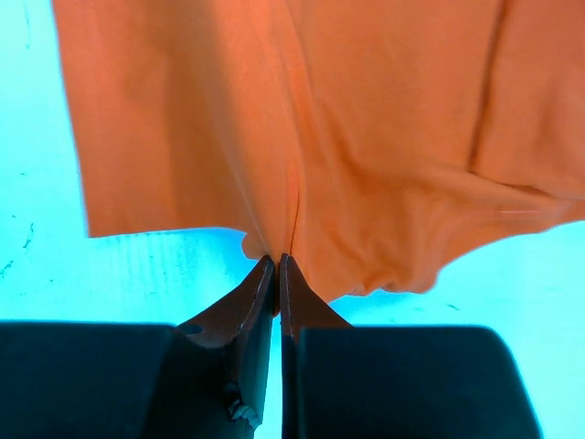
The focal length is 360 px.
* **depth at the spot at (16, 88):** 18.8 cm
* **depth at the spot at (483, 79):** 22.1 cm
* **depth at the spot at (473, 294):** 25.1 cm
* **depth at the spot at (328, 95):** 20.8 cm
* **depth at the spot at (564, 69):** 22.4 cm
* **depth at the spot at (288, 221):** 17.0 cm
